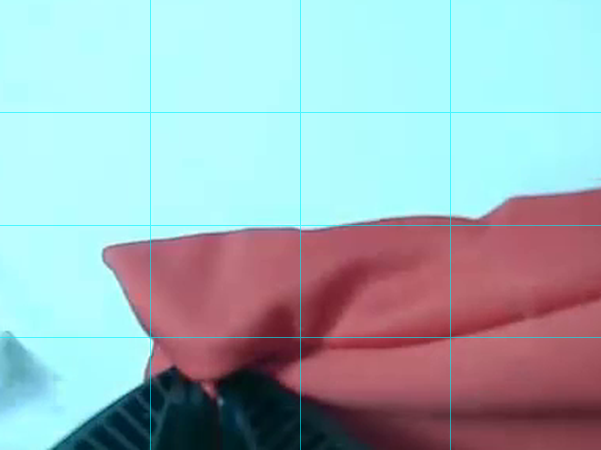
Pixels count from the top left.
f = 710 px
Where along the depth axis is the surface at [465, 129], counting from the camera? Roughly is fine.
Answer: 42 cm
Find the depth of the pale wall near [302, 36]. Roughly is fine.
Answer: 40 cm
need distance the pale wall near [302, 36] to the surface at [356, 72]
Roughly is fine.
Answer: 4 cm
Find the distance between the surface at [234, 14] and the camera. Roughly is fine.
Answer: 39 cm
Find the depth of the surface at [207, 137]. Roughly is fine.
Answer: 42 cm
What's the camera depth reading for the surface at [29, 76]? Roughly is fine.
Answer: 41 cm
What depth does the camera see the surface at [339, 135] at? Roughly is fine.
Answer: 42 cm
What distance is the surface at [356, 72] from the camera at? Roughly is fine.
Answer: 40 cm
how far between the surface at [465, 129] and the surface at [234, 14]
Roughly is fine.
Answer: 15 cm
